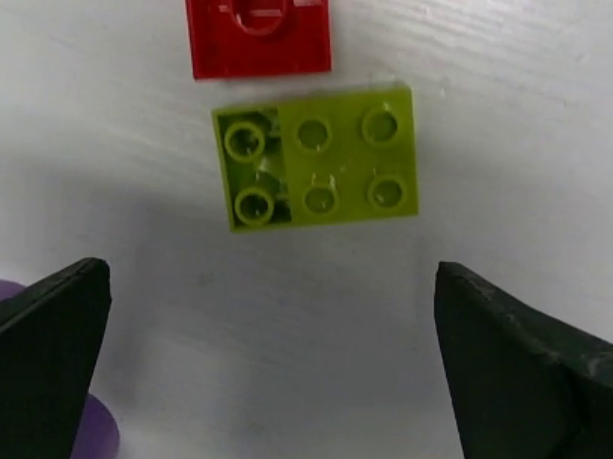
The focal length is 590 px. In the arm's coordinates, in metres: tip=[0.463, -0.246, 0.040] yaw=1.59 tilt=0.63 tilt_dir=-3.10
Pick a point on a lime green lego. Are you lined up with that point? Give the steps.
Lime green lego: at (320, 160)
Going straight down, the gripper lands at: (272, 246)
Gap right in the image ≈ 0.013 m
Gap up in the image ≈ 0.029 m
Image right, in the arm's axes = (cos(yaw), sin(yaw)) = (cos(1.59), sin(1.59)) = (-0.019, 1.000)
Image up, in the arm's axes = (-sin(yaw), cos(yaw)) = (-1.000, -0.019)
Move = gap right * image right + gap up * image up = 0.013 * (-0.019, 1.000) + 0.029 * (-1.000, -0.019) = (-0.029, 0.012) m
Goal = tip + move = (0.463, -0.246) + (-0.029, 0.012) = (0.434, -0.234) m
Length of the move = sqrt((-0.029)^2 + 0.012^2) = 0.031 m
Lined up (within 0.02 m)? 0.031 >= 0.02, so no
